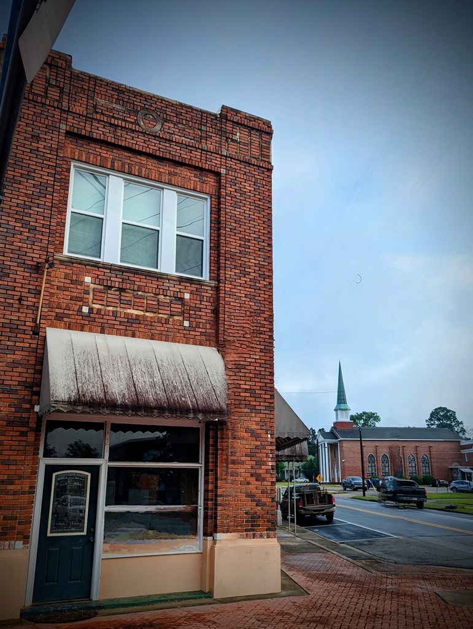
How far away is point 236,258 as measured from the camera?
35.8 feet

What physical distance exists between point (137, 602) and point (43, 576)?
154 cm

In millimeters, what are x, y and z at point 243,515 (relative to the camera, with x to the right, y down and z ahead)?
(123, 3655, 9672)

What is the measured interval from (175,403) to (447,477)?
2982 inches

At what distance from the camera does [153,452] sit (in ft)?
31.5

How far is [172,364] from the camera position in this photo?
9.41 meters

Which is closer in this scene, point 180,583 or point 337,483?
point 180,583

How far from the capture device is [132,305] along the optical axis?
9.80 metres

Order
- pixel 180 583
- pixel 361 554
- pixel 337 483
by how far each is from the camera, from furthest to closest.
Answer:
1. pixel 337 483
2. pixel 361 554
3. pixel 180 583

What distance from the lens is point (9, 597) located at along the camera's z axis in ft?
25.4

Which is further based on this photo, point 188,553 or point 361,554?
point 361,554

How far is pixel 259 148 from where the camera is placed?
11.9 metres

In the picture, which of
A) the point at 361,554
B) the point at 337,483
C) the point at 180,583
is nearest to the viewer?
the point at 180,583

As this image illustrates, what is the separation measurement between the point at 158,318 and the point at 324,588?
5.95 m

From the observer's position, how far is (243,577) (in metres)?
9.37

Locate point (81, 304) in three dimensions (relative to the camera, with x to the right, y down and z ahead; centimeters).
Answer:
(-273, -17, 936)

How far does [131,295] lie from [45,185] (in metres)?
2.47

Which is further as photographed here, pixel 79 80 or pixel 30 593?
pixel 79 80

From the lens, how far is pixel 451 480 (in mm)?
73938

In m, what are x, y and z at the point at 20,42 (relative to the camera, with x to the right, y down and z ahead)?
(-1.42, -1.79, 3.50)

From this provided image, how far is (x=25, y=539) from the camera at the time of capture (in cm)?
804

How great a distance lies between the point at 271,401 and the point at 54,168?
5.99 meters

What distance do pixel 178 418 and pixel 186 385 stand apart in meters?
0.62
